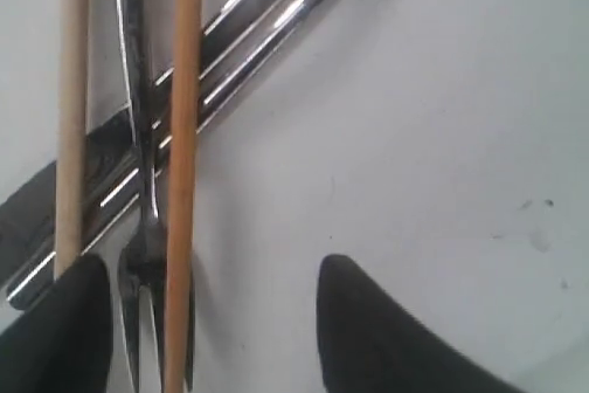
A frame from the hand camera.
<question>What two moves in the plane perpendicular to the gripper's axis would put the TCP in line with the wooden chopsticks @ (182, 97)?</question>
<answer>Left 0.3 inches, up 1.5 inches.</answer>
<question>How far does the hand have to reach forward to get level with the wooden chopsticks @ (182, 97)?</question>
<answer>2.1 inches.</answer>
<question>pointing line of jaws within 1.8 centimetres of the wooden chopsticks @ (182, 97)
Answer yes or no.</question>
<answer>No.</answer>
